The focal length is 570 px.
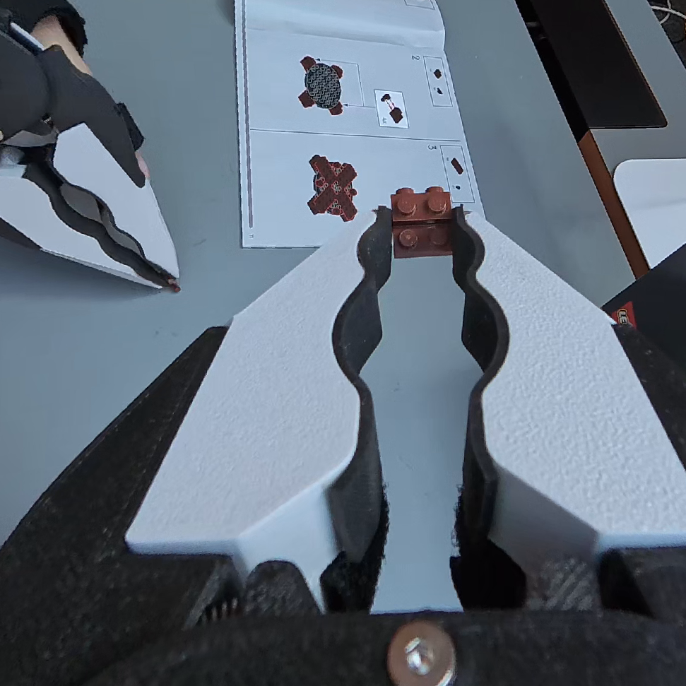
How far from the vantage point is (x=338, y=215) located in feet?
1.293

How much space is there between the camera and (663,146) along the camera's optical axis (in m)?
0.470

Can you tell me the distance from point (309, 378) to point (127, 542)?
0.030m

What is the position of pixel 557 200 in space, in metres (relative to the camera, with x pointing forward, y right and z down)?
(0.430, 0.178, -0.118)

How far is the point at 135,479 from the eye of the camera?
0.078 m

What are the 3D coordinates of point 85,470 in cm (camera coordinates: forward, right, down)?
(8.1, -3.1, 1.4)

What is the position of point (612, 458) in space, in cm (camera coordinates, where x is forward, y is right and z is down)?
(7.1, 3.5, 1.4)

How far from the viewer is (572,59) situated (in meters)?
0.488

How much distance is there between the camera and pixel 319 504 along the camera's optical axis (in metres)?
0.073

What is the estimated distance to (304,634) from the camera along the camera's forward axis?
5.8 centimetres

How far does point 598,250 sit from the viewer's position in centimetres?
41.9

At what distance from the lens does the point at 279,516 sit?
7.2 cm

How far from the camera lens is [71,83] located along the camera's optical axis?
0.264m
